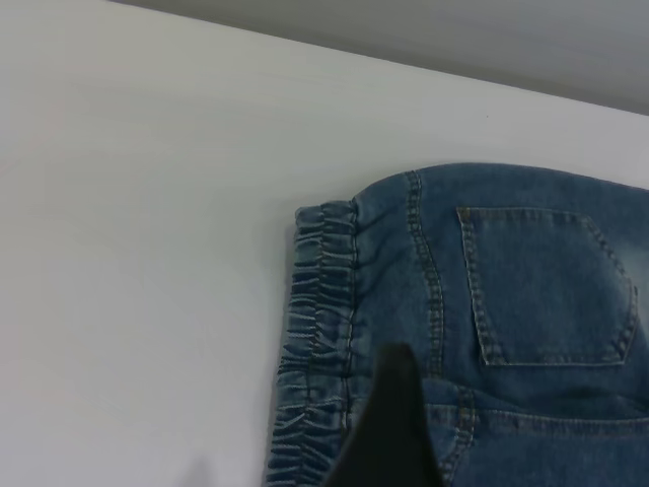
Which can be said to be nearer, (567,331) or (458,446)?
(458,446)

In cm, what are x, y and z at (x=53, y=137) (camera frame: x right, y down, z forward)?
(-18.5, -7.5, 41.8)

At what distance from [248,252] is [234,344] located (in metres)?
0.07

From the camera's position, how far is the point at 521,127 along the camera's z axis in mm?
521

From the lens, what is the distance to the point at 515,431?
0.36 metres

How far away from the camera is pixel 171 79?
1.510 feet

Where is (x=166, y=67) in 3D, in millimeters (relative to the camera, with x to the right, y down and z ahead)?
(-122, -136, 464)

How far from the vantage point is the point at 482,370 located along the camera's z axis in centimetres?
40.0

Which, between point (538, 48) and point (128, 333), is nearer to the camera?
point (128, 333)

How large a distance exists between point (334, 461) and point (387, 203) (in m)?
0.17

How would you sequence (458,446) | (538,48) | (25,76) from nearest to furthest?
1. (458,446)
2. (25,76)
3. (538,48)

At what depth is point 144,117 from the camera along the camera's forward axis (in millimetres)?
441

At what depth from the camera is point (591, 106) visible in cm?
55.2

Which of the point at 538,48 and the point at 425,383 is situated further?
the point at 538,48

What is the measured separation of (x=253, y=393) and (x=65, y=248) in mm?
147

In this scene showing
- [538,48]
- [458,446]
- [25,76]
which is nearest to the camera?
[458,446]

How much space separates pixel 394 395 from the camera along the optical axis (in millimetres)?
103

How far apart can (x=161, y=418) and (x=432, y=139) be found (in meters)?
0.29

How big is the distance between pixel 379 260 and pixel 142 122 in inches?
7.60

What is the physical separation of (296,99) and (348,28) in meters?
0.11

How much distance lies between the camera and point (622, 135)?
543mm

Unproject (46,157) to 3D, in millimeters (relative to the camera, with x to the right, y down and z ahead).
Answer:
(-187, -61, 411)

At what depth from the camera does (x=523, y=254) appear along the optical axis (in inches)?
17.81
